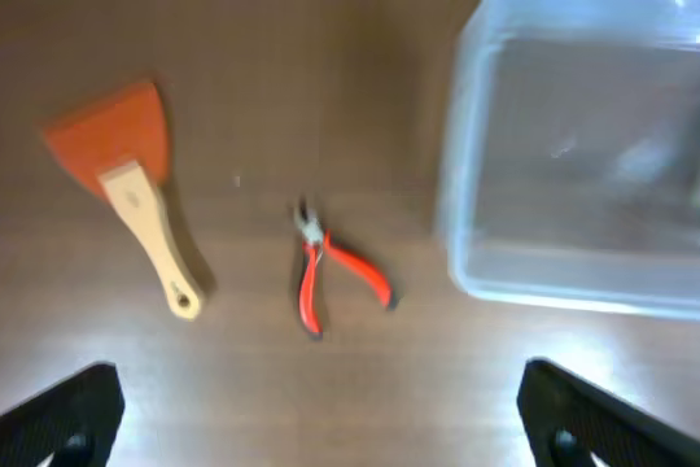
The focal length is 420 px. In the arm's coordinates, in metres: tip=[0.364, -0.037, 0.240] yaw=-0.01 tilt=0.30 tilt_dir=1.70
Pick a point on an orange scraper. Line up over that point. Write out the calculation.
Orange scraper: at (108, 140)
Spot straight below the gripper: (335, 228)
Gap right in the image ≈ -0.178 m
Gap up in the image ≈ 0.068 m
Image right, in the arm's axes = (cos(yaw), sin(yaw)) = (cos(-0.01), sin(-0.01)) = (1.000, -0.010)
Image up, in the arm's axes = (-sin(yaw), cos(yaw)) = (0.010, 1.000)
Move = gap right · image right + gap up · image up = -0.178 · (1.000, -0.010) + 0.068 · (0.010, 1.000) = (-0.177, 0.070) m
Target = tip + move = (0.364, -0.037) + (-0.177, 0.070) = (0.187, 0.033) m
Length of the move = √((-0.177)² + 0.070²) = 0.190 m
Lined up before moving (within 0.02 m)? 0.190 ≥ 0.02, so no
